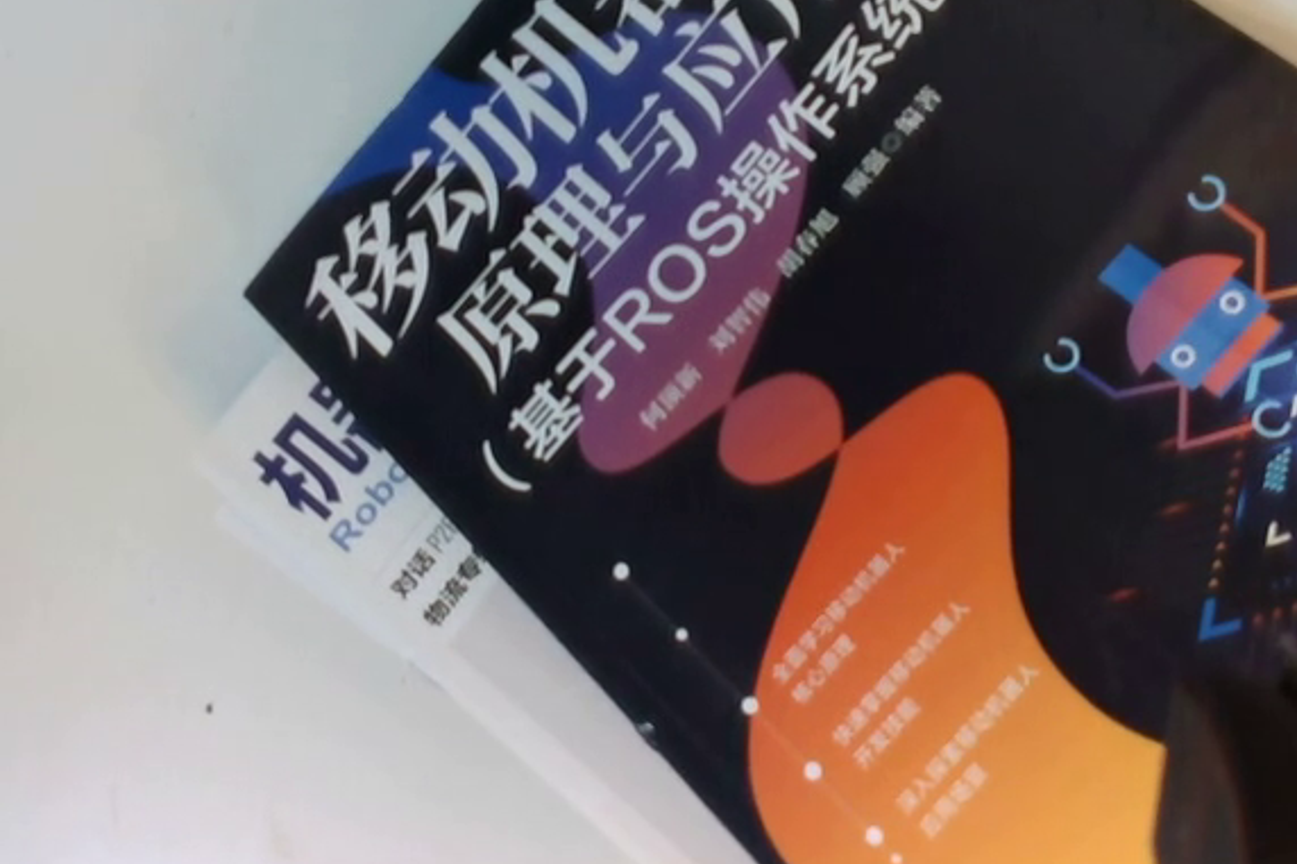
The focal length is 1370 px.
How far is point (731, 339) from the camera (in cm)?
28.1
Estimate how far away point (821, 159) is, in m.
0.283
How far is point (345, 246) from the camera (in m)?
0.317
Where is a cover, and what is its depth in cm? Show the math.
Pixel: (919, 345)
Opposite edges: (654, 740), (1235, 32)
Size in the image = √((1235 - 654)² + (740 - 32)²) = 916 px
True size ≈ 17.5 cm
Depth = focal length × true size / size in the image = 1370 × 17.5 / 916 = 26.2 cm
